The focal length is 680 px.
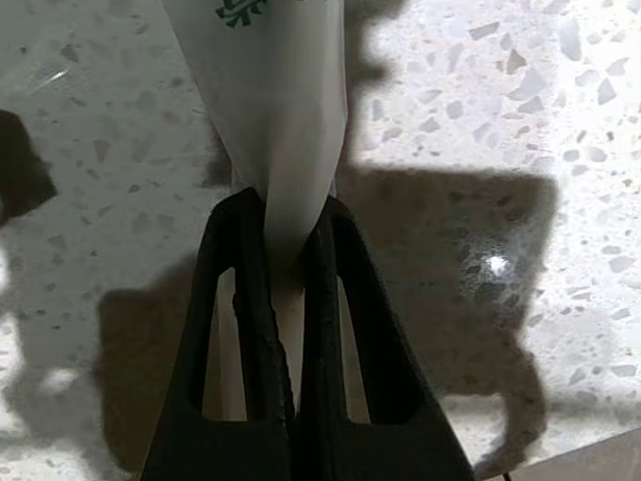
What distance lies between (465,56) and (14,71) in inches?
3.33

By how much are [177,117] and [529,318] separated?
0.088 metres

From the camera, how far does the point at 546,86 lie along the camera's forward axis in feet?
0.431

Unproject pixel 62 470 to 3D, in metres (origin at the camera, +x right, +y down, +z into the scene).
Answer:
(-0.068, 0.061, 0.172)

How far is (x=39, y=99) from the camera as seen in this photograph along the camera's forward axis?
12.7 centimetres

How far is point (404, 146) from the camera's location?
0.135 meters

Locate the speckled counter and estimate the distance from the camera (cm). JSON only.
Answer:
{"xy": [600, 122], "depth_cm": 13.5}

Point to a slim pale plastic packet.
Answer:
[267, 19]

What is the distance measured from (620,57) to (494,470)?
4.02 inches

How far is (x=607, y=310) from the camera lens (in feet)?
0.509

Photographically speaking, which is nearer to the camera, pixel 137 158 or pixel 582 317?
pixel 137 158

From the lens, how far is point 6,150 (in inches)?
5.14

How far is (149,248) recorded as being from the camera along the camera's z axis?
143mm

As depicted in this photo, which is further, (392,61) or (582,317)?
(582,317)

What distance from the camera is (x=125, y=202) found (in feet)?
0.452

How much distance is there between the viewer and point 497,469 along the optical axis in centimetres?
17.6

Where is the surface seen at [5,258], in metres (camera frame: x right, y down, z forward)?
(-0.069, 0.004, 0.142)

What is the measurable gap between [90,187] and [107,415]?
0.062 meters
